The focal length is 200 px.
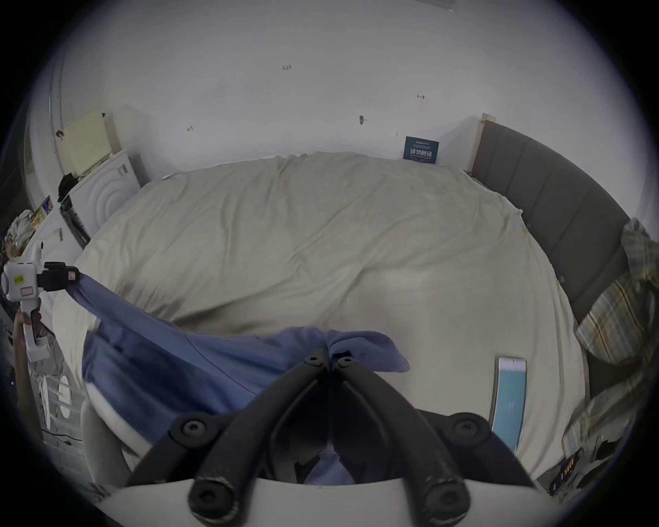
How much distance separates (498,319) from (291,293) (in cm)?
37.2

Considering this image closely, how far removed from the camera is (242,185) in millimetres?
615

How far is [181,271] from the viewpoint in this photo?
350 millimetres

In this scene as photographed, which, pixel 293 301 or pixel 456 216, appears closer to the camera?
pixel 293 301

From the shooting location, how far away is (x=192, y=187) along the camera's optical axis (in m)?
0.669

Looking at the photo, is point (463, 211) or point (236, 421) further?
point (463, 211)

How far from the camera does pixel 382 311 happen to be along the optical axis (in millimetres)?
291

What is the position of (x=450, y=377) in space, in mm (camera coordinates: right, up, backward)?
(175, -164, -215)

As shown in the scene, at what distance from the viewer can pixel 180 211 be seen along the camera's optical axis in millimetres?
530

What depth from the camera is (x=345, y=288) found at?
314 mm

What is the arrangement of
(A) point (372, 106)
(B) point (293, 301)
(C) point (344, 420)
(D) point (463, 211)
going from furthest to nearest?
(A) point (372, 106) > (D) point (463, 211) > (B) point (293, 301) > (C) point (344, 420)

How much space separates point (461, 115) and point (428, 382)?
1.083 metres

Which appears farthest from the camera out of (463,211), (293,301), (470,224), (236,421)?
(463,211)

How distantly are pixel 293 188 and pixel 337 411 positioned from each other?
0.584m

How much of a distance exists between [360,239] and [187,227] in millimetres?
480

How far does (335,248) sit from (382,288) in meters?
0.120

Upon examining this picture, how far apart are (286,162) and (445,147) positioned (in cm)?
78.3

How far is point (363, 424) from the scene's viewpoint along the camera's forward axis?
0.056 meters

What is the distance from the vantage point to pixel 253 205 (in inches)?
20.00

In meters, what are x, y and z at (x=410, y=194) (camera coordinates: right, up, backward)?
(0.243, 0.208, -0.531)

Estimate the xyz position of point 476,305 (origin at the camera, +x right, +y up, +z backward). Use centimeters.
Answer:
(26.2, -7.4, -27.8)

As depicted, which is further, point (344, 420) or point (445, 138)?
point (445, 138)

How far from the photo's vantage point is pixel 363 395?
6.3cm
